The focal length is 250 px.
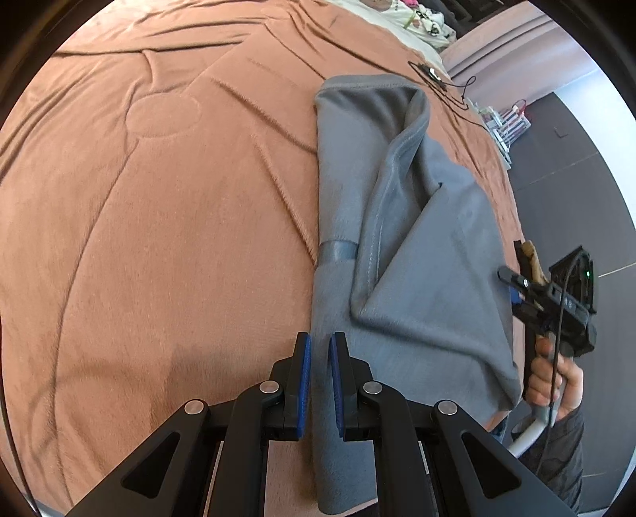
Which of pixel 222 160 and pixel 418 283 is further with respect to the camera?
pixel 418 283

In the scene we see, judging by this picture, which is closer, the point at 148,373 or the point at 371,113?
the point at 148,373

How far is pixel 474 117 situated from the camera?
0.51 m

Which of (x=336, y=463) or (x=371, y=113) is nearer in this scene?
(x=336, y=463)

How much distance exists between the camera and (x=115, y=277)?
0.279ft

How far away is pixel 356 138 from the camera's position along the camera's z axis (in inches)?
6.67

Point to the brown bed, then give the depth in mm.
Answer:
(159, 238), 101 mm

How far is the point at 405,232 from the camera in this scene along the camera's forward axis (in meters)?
0.17

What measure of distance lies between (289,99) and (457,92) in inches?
30.78

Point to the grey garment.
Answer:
[429, 254]

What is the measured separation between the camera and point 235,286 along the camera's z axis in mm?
116

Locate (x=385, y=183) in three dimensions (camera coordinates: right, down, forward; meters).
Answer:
(0.046, -0.062, 0.155)

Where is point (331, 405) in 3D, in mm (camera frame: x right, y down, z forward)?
(6, 67, 113)

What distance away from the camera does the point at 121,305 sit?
3.32 inches

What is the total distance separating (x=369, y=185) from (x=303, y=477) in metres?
0.19

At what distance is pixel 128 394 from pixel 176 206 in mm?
97

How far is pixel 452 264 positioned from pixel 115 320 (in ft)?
0.75

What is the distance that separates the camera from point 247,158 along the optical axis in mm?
137

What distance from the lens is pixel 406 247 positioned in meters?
0.15
